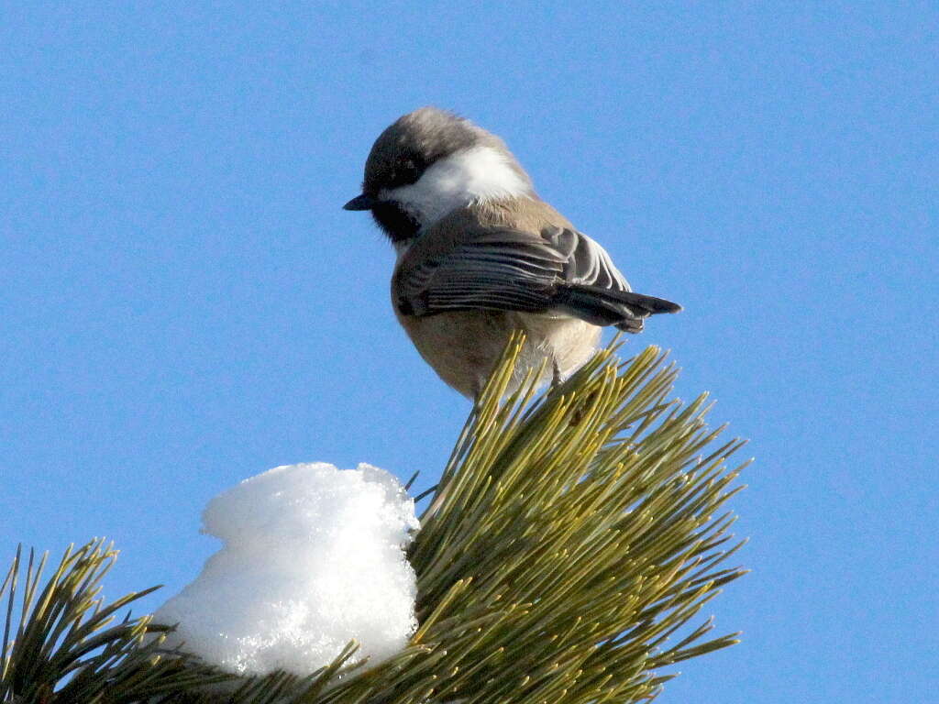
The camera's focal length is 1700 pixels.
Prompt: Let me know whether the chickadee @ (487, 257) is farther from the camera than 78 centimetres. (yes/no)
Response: no

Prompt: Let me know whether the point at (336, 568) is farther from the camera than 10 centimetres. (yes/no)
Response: yes

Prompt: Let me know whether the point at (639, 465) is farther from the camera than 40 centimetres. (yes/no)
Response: no

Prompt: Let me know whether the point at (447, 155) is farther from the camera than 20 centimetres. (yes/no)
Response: yes

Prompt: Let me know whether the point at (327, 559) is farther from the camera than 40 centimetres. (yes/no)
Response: no

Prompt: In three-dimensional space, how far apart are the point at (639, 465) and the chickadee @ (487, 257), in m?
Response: 0.124 metres

